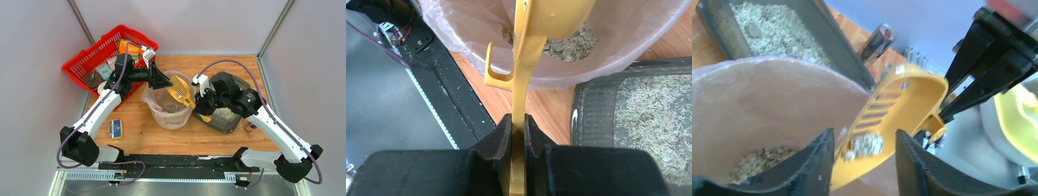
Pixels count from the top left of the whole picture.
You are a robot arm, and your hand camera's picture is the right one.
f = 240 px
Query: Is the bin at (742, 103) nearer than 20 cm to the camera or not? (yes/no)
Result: No.
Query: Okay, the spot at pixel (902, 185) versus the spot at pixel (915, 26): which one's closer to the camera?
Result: The spot at pixel (902, 185).
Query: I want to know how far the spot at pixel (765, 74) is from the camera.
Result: 23.5 cm.
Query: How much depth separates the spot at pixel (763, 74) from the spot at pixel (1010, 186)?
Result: 54.3 cm.
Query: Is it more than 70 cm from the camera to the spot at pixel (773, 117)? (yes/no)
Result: No.
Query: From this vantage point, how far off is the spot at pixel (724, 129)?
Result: 27.2 cm.
